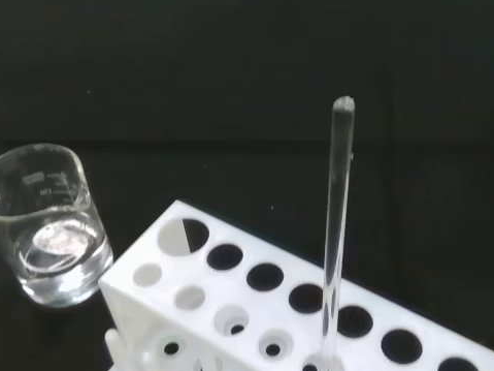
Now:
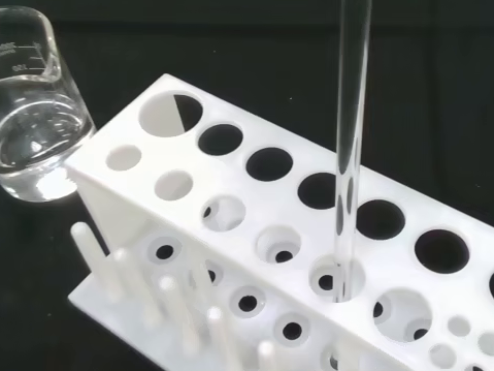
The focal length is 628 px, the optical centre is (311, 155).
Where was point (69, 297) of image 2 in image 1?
out of view
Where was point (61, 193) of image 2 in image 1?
[78, 300]
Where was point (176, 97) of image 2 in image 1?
[185, 220]
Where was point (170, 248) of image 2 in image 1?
[176, 345]
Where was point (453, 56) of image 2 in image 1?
[406, 168]
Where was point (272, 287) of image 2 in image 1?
out of view
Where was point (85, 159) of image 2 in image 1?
[116, 277]
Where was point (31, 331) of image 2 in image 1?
out of view
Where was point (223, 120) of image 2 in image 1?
[226, 240]
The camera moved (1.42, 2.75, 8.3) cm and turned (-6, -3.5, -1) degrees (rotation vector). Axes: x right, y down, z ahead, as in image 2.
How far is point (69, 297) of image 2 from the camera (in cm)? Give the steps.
Match in image 1: out of view, so can't triangulate
Depth ≈ 33.9 cm
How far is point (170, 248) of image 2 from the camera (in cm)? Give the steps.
Match in image 1: (176, 345)
Lens distortion: small
Without the rotation = (176, 345) rotated by (6, 3.5, 1) degrees = (216, 272)
Disparity in x = 216 - 170 = 46 px
Pixels from centre = 216 - 311 = -95 px
Depth = (focal length * move right - pixels from centre * move ahead) / disparity = (628 * 1.42 - (-95) * 8.3) / 46 = (891.76 - (-788.5)) / 46 = 1680.26 / 46 = 36.5 cm
